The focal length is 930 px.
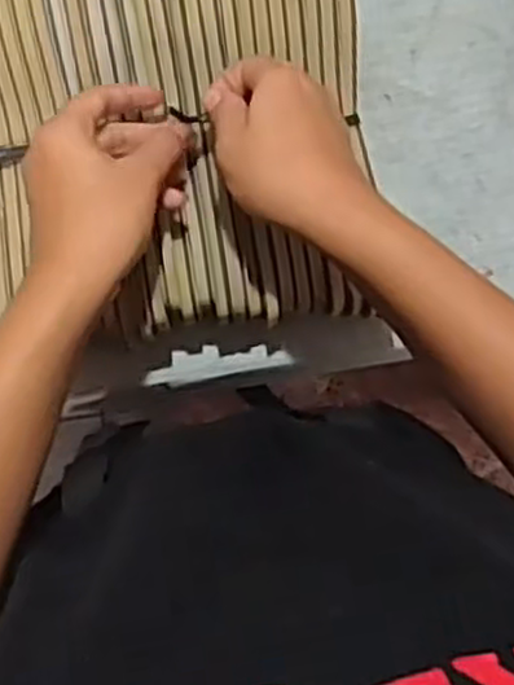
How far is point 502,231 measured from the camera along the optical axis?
1.846 ft

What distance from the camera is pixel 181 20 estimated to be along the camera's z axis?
471mm

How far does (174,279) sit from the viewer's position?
1.575 feet

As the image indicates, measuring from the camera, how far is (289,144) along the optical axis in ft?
1.33

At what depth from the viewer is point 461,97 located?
0.56 m

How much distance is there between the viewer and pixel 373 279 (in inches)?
15.52

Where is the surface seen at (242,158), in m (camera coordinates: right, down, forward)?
(-0.006, -0.083, 0.412)

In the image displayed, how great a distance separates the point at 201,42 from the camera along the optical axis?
47.5cm

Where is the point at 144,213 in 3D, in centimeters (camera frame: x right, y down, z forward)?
(-5.0, -5.8, 40.8)

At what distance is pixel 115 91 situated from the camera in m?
0.45

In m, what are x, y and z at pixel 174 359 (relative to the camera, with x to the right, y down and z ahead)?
(-0.048, 0.008, 0.543)

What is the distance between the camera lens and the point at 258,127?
0.41 meters
